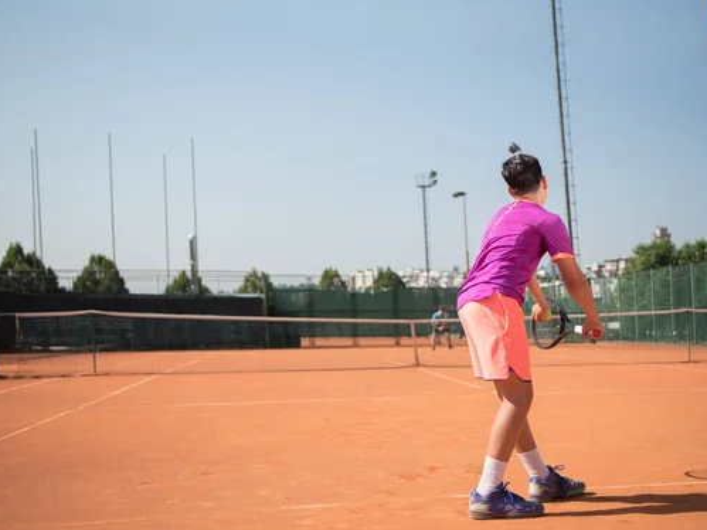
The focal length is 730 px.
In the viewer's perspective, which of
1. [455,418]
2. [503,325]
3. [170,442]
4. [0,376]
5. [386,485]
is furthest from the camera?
[0,376]

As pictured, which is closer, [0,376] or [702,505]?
[702,505]

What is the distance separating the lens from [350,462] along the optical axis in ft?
16.7

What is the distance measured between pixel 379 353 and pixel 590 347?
815 cm

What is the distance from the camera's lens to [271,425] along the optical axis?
698cm

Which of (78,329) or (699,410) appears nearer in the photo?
(699,410)

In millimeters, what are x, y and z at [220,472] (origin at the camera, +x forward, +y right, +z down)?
(4850, -890, 1386)

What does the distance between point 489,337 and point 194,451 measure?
311 centimetres

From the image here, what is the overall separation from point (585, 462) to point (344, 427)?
2496mm

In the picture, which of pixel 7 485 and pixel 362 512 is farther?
pixel 7 485

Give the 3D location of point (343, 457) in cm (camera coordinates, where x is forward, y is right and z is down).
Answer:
(530, -7, 140)

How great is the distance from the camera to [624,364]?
15.3m

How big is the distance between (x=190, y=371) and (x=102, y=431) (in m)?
8.66

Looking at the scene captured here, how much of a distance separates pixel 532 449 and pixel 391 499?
2.66 ft

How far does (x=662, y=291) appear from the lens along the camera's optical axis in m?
25.3

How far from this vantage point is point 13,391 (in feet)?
35.9

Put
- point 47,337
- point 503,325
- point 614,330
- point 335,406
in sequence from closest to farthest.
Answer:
point 503,325 < point 335,406 < point 47,337 < point 614,330

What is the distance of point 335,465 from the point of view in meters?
5.00

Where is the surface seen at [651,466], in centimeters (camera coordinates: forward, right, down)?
(472, 193, 131)

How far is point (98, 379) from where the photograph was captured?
13345 millimetres

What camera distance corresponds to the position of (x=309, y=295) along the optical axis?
31065mm

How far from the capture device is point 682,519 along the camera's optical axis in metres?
3.41

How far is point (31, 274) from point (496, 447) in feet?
98.1
